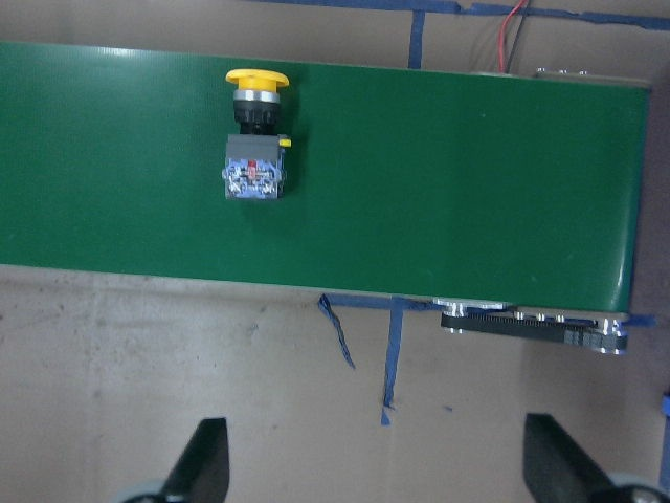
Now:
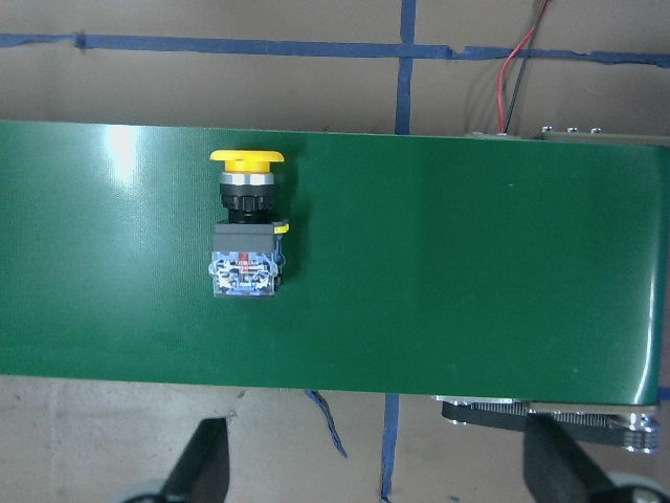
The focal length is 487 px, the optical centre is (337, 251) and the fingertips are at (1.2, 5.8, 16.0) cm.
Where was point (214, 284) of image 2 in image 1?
[225, 187]
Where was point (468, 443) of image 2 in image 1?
[463, 358]
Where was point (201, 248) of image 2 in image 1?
[217, 159]
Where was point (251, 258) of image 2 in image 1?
[259, 165]
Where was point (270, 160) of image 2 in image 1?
[277, 80]
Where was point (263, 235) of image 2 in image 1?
[269, 145]
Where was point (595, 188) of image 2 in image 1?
[581, 120]
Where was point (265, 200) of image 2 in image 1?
[272, 116]
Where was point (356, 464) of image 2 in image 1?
[363, 375]
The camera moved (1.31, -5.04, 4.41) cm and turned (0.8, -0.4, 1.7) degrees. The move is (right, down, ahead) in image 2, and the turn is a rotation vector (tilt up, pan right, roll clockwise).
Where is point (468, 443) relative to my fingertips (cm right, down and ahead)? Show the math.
Match in image 1: (463, 358)
Lens distortion: small
With the camera's turn undone = (463, 358) rotated by (-0.8, 0.4, -1.7) degrees = (470, 361)
Disparity in y = 361 - 443 = -82 px
Pixels from centre = 361 - 251 = 110 px
Depth = (focal length * move down - pixels from centre * move ahead) / disparity = (487 * (-5.04) - 110 * 4.41) / (-82) = (-2454.48 - 485.1) / (-82) = -2939.58 / (-82) = 35.8 cm
Right of the camera = (x - centre x) * depth / focal length = (468 - 337) * 35.8 / 487 = 9.6 cm
Down from the camera = (y - centre y) * depth / focal length = (443 - 251) * 35.8 / 487 = 14.1 cm
From the fingertips = (right, down, depth) - fingertips = (9.6, 14.1, 35.8) - (1.2, 5.8, 16.0) = (8.4, 8.3, 19.8) cm
Would the fingertips close on that exact spot? no
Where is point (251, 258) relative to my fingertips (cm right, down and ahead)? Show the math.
Match in image 1: (259, 165)
Lens distortion: small
With the camera's turn undone = (259, 165) rotated by (-0.8, 0.4, -1.7) degrees = (260, 174)
Disparity in y = 174 - 258 = -84 px
Pixels from centre = 174 - 251 = -77 px
Depth = (focal length * move down - pixels from centre * move ahead) / disparity = (487 * (-5.04) - (-77) * 4.41) / (-84) = (-2454.48 - (-339.57)) / (-84) = -2114.91 / (-84) = 25.2 cm
Right of the camera = (x - centre x) * depth / focal length = (251 - 337) * 25.2 / 487 = -4.5 cm
Down from the camera = (y - centre y) * depth / focal length = (258 - 251) * 25.2 / 487 = 0.4 cm
From the fingertips = (right, down, depth) - fingertips = (-4.5, 0.4, 25.2) - (1.2, 5.8, 16.0) = (-5.7, -5.4, 9.2) cm
Would the fingertips close on that exact spot? no
